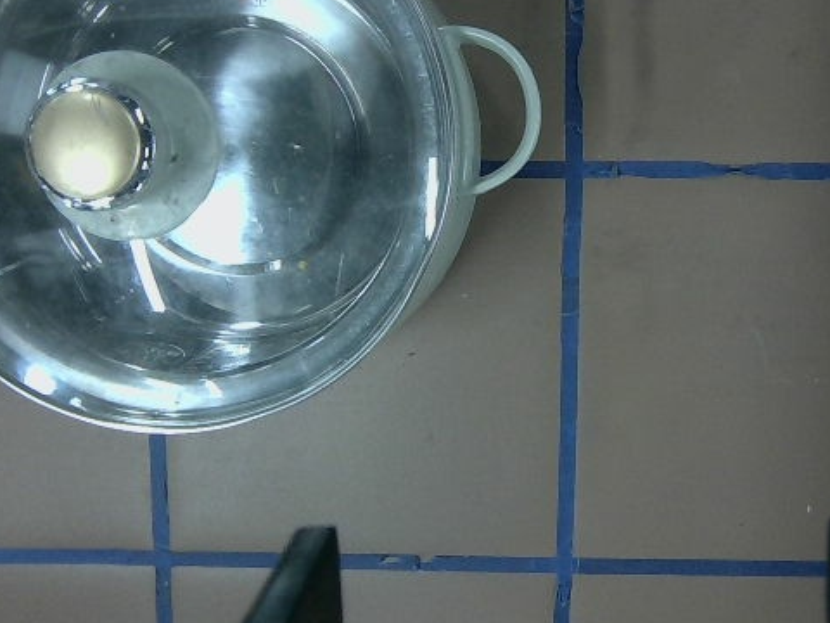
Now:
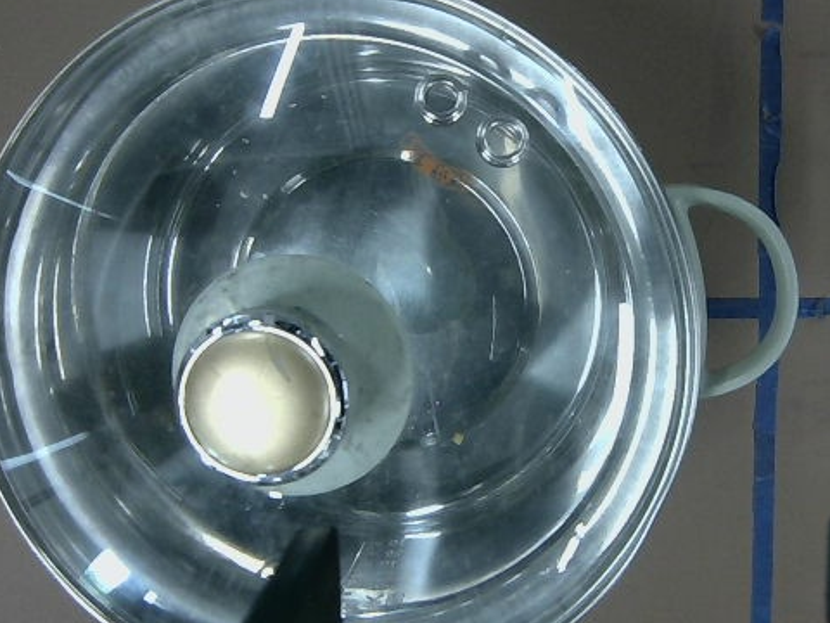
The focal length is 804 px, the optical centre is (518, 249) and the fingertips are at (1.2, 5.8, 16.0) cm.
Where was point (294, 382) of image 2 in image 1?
[112, 127]
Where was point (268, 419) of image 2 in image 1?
[91, 154]
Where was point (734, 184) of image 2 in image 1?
[544, 63]
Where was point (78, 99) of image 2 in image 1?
out of view
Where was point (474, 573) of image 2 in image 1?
[284, 348]
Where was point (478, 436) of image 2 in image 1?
[318, 263]
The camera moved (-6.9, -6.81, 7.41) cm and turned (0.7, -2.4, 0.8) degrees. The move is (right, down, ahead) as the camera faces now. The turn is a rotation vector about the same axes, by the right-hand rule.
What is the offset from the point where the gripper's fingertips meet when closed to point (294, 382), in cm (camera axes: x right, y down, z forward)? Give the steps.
In image 1: (112, 127)
Lens distortion: small
Corrected for the turn = (112, 127) rotated by (-0.7, 2.4, -0.8) degrees = (153, 145)
Parallax in y = 145 - 382 = -237 px
Pixels from centre = 145 - 249 = -104 px
Depth = (focal length * move down - pixels from centre * move ahead) / parallax = (804 * (-6.81) - (-104) * 7.41) / (-237) = (-5475.24 - (-770.64)) / (-237) = -4704.6 / (-237) = 19.9 cm
Right of the camera = (x - centre x) * depth / focal length = (294 - 518) * 19.9 / 804 = -5.5 cm
Down from the camera = (y - centre y) * depth / focal length = (382 - 249) * 19.9 / 804 = 3.3 cm
Offset = (right, down, depth) - fingertips = (-5.5, 3.3, 19.9) - (1.2, 5.8, 16.0) = (-6.7, -2.5, 3.9) cm
Would the fingertips close on that exact spot? no
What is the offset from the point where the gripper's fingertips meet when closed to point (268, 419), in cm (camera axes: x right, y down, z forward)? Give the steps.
In image 1: (91, 154)
Lens distortion: small
Corrected for the turn = (91, 154) rotated by (-0.7, 2.4, -0.8) degrees = (133, 171)
Parallax in y = 171 - 419 = -248 px
Pixels from centre = 171 - 249 = -78 px
Depth = (focal length * move down - pixels from centre * move ahead) / parallax = (804 * (-6.81) - (-78) * 7.41) / (-248) = (-5475.24 - (-577.98)) / (-248) = -4897.26 / (-248) = 19.7 cm
Right of the camera = (x - centre x) * depth / focal length = (268 - 518) * 19.7 / 804 = -6.1 cm
Down from the camera = (y - centre y) * depth / focal length = (419 - 249) * 19.7 / 804 = 4.2 cm
Offset = (right, down, depth) - fingertips = (-6.1, 4.2, 19.7) - (1.2, 5.8, 16.0) = (-7.3, -1.6, 3.7) cm
Would the fingertips close on that exact spot? no
